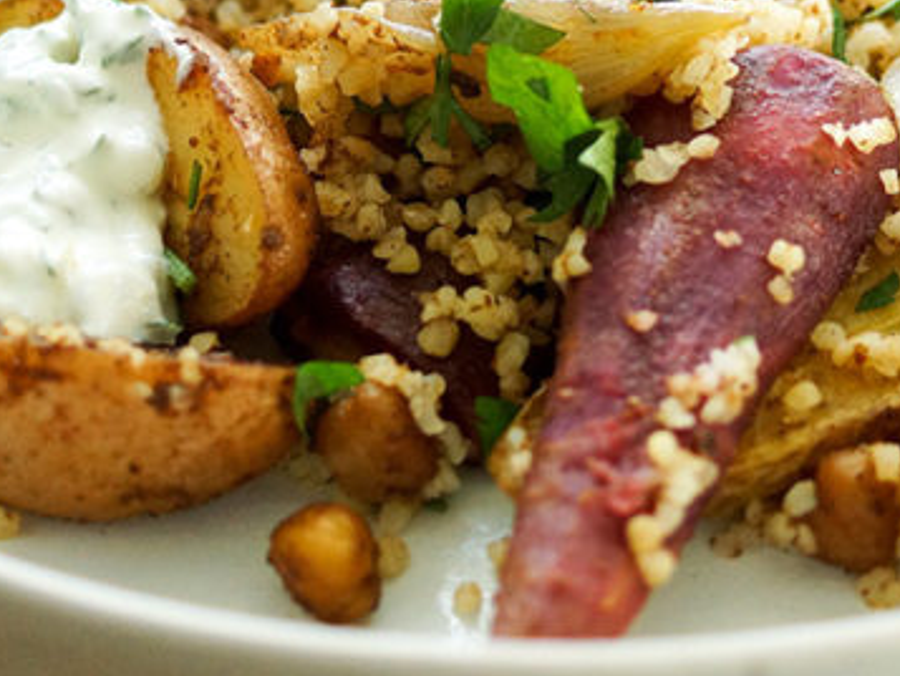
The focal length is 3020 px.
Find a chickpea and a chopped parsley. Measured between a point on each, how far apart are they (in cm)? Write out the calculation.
Chickpea: at (376, 445), depth ≈ 36.3 cm
Chopped parsley: at (560, 132), depth ≈ 37.2 cm
Gap in the image plane ≈ 4.3 cm
Depth gap = 37.2 - 36.3 = 0.9 cm
Distance = √(gap in the image plane² + depth gap²) = √(4.3² + 0.9²) = 4.4 cm
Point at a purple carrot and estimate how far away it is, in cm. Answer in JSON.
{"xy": [692, 334], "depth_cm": 35.7}
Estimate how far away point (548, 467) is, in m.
0.35
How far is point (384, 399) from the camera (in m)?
0.36
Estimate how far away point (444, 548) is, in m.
0.37
